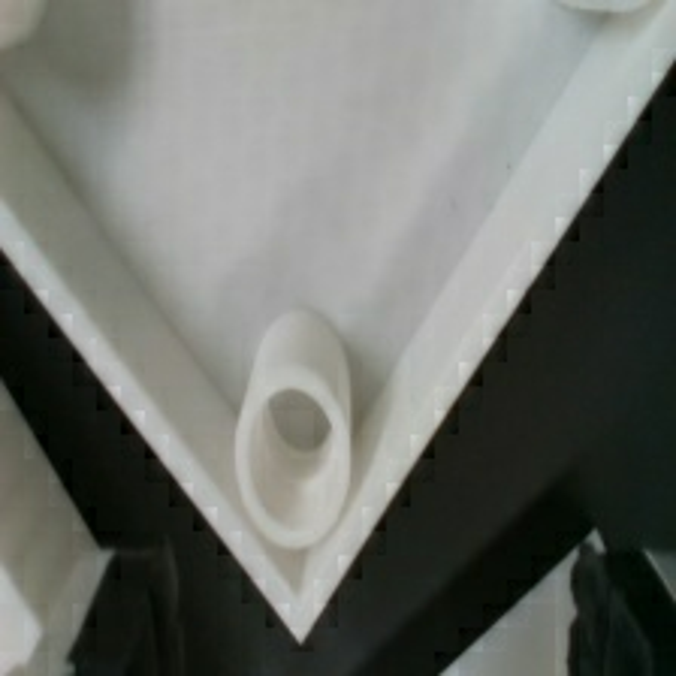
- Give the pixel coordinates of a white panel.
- <273, 212>
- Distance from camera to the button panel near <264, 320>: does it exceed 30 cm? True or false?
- I can't find the button panel in this picture.
